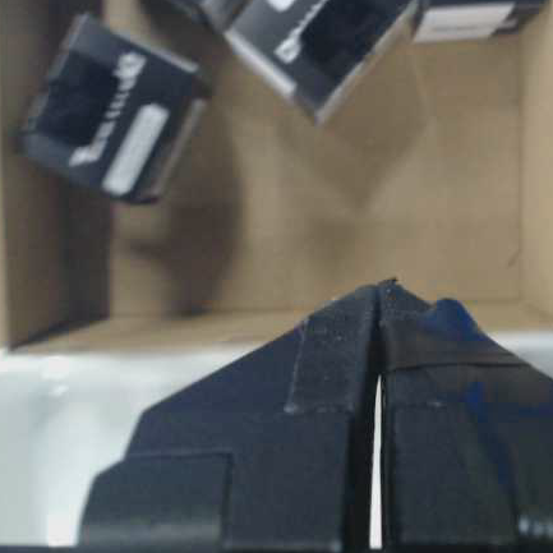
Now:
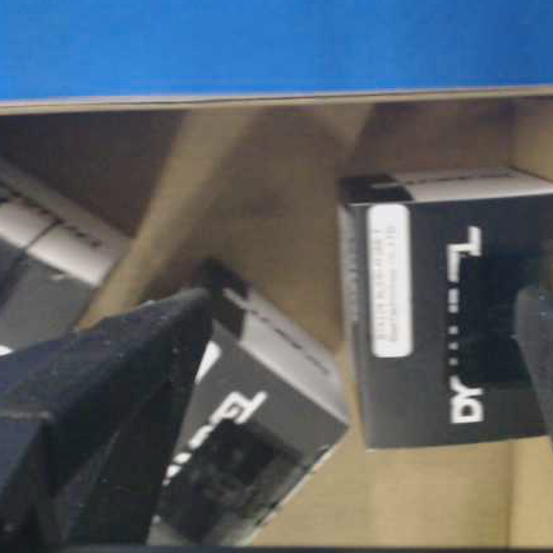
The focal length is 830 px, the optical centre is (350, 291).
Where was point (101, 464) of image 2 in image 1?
on the gripper
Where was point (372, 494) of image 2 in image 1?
[422, 131]
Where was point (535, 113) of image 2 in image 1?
out of view
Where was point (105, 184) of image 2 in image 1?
out of view
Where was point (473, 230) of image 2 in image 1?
out of view
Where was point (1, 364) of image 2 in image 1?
on the gripper
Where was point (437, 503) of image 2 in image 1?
[467, 139]
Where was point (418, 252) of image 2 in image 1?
out of view
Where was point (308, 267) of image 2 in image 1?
out of view
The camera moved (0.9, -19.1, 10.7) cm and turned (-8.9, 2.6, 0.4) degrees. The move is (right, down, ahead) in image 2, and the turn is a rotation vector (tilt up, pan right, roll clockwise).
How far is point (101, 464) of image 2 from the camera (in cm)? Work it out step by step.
Same point in image 1: it moves with the camera, so can't triangulate
Estimated depth: about 12.4 cm
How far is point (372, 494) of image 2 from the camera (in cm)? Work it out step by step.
Same point in image 1: (422, 131)
Lens distortion: small
Corrected for the turn = (422, 131) rotated by (8.9, -2.6, -0.4) degrees = (385, -8)
Parallax in y = -8 - 494 = -502 px
Pixels from centre = -8 - 291 = -299 px
Depth = (focal length * move down - pixels from centre * move ahead) / parallax = (830 * (-19.1) - (-299) * 10.7) / (-502) = (-15853 - (-3199.3)) / (-502) = -12653.7 / (-502) = 25.2 cm
